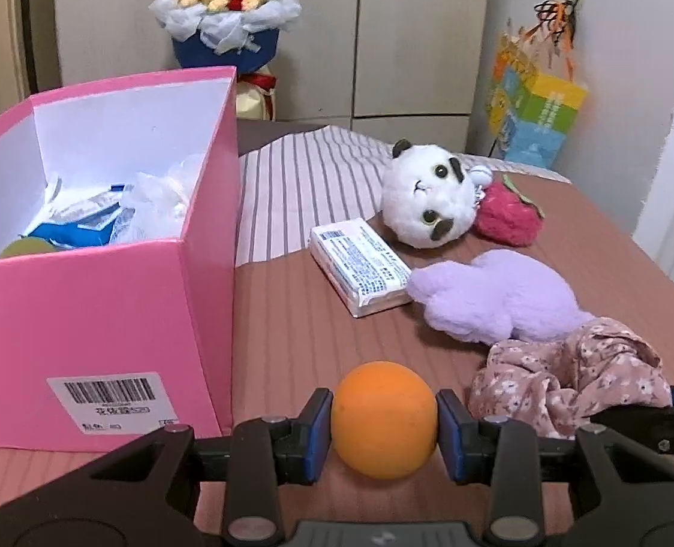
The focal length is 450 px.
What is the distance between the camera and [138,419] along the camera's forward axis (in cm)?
16.3

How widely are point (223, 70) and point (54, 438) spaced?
0.300m

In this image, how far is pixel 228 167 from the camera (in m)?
0.265

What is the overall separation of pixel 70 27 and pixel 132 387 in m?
0.981

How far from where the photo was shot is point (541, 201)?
1.341 ft

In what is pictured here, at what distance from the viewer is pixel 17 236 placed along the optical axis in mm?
310

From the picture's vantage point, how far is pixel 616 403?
0.136m

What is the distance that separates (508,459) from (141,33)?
3.397 ft

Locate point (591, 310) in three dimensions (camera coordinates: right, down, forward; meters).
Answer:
(0.174, 0.024, 0.272)

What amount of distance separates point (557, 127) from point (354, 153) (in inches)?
18.78

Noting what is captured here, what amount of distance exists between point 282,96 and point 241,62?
291 mm

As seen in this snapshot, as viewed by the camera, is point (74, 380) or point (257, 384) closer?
point (74, 380)

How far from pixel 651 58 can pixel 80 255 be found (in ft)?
2.551

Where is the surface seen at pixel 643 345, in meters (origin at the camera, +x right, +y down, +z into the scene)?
(0.124, 0.028, 0.149)

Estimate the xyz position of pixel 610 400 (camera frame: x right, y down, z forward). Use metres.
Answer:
(0.099, 0.046, 0.137)

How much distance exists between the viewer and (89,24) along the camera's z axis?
757 millimetres

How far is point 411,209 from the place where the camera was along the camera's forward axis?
289 millimetres

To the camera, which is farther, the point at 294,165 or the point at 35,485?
the point at 294,165

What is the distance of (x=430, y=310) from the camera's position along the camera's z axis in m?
0.226

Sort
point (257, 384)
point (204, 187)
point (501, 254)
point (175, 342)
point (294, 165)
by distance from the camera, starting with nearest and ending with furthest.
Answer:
point (175, 342) < point (204, 187) < point (257, 384) < point (501, 254) < point (294, 165)

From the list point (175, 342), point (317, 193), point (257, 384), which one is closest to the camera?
point (175, 342)

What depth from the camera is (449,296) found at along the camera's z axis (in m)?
0.227

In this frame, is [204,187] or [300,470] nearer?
[300,470]
